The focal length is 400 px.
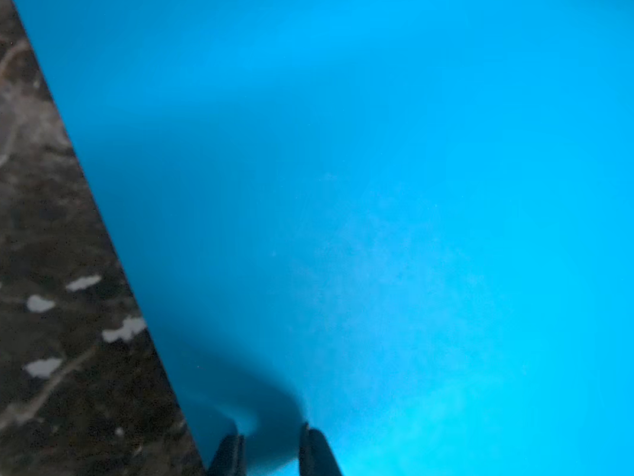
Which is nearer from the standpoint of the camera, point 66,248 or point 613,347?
point 66,248

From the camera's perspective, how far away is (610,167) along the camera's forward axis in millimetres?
96

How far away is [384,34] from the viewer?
0.249 feet

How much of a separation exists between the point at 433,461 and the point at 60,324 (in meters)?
0.095

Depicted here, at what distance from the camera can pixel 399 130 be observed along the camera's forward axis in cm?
8.2

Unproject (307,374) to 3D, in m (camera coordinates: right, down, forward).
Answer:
(-0.003, 0.029, 0.093)

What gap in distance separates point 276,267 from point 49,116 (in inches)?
1.99

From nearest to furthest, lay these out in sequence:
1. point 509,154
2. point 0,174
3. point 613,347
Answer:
point 0,174 < point 509,154 < point 613,347

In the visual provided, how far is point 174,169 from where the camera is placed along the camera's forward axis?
0.074 meters

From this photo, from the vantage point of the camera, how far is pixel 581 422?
117 millimetres

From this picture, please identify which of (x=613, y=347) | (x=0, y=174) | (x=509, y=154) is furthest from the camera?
(x=613, y=347)

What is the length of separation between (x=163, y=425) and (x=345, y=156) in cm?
6.7

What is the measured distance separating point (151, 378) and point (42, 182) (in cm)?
4.3

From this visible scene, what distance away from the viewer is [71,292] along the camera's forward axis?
7.3 centimetres

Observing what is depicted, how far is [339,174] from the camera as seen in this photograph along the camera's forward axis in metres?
0.082

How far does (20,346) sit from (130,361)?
2.1 centimetres

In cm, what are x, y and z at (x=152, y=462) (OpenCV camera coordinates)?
(-3.7, 4.7, 8.7)

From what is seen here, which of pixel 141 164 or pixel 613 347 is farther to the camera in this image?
pixel 613 347

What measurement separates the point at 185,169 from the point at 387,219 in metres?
0.043

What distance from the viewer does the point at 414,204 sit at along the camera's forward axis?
87mm

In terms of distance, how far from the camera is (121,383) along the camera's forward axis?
0.081m

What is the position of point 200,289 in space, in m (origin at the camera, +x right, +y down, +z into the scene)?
(-0.025, 0.010, 0.081)

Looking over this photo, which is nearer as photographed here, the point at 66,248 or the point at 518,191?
the point at 66,248
